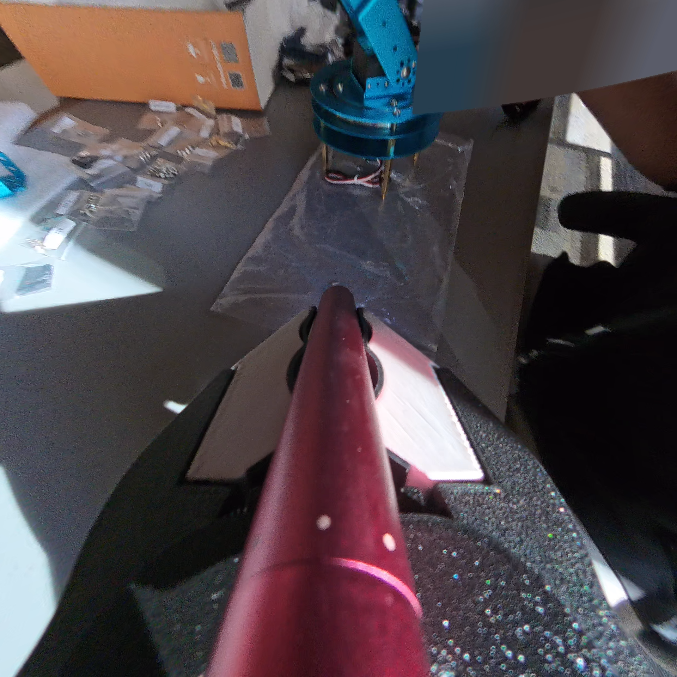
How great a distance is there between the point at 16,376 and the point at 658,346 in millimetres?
476

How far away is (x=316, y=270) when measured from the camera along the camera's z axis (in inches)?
9.66

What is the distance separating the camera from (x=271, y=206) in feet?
0.93

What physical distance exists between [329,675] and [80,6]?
54.1 cm

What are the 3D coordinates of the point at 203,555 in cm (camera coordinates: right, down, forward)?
(-2.2, 3.6, 4.7)

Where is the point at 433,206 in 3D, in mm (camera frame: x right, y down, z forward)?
(96, -133, 287)

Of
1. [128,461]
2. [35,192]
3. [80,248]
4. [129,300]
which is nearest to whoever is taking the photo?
[128,461]

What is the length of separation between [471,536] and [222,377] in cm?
7.7

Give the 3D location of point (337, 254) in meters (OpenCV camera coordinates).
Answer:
(0.000, -0.075, 0.255)

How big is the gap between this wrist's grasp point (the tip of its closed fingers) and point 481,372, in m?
0.12

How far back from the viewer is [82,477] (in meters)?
0.17

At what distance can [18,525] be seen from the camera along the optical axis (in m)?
0.16

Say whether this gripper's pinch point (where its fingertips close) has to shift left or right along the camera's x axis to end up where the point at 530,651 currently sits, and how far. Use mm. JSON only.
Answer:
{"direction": "right", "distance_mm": 26}

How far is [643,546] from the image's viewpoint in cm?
22.8

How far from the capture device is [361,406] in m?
0.07

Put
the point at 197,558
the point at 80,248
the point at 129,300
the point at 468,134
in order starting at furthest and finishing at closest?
the point at 468,134 > the point at 80,248 > the point at 129,300 > the point at 197,558

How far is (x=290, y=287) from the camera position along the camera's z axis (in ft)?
0.78

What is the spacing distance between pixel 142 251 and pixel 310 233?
0.15 m

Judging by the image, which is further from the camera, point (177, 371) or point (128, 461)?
point (177, 371)

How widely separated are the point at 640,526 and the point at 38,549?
1.347 feet

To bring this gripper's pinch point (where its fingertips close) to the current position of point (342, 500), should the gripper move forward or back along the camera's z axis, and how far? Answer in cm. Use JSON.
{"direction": "back", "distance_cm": 10.7}

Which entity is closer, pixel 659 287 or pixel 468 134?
pixel 659 287

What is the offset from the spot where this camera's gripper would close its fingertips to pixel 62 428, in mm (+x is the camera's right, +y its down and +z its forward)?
(-177, 73, 30)

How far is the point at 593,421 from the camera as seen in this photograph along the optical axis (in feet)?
0.84

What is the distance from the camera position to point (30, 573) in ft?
0.49

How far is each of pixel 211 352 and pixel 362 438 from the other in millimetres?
181

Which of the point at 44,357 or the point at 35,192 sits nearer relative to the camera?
the point at 44,357
